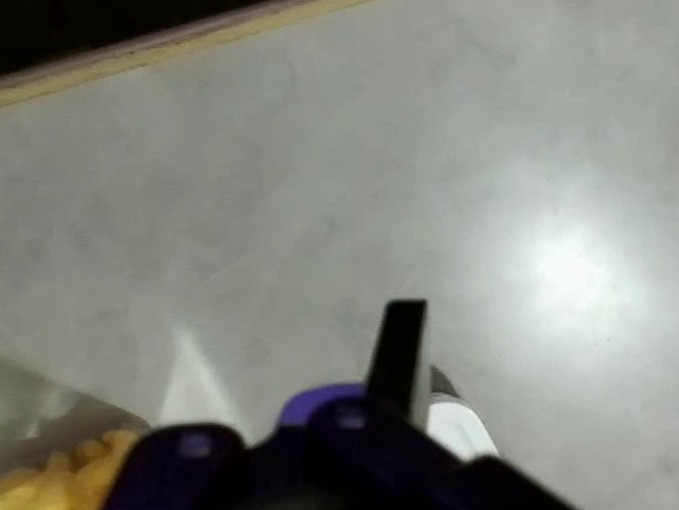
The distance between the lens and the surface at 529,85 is 45.9 centimeters.
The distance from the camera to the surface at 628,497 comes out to 54.7 centimeters.
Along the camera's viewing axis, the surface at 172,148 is 46.2 centimeters out.
